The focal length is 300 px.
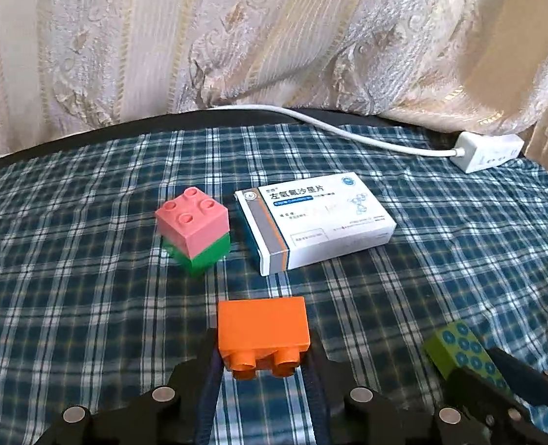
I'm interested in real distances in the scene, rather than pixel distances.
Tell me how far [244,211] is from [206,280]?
0.052 m

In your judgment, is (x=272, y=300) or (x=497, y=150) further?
(x=497, y=150)

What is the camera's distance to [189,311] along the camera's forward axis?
0.162 meters

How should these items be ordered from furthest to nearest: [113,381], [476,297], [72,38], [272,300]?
[72,38] → [476,297] → [113,381] → [272,300]

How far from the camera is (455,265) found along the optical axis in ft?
0.669

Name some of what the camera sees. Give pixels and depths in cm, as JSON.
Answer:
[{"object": "medicine box", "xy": [314, 222], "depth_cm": 19.3}, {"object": "plaid worktop", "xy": [15, 319], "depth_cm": 14.1}, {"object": "orange brick", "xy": [262, 334], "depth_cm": 9.5}]

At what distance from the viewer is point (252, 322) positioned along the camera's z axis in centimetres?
9.8

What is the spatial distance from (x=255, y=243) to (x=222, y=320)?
87 mm

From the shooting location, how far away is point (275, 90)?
13.14 inches

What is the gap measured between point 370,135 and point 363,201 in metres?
0.162

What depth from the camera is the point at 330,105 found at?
340mm

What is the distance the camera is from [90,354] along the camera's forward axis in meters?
0.135

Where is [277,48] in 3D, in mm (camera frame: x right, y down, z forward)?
(5, -181, 275)

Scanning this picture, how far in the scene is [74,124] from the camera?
0.307m

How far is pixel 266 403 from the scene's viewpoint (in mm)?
129

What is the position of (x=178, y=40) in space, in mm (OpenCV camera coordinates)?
(-95, -193, 262)

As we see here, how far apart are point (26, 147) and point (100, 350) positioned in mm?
338

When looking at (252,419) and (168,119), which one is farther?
(168,119)
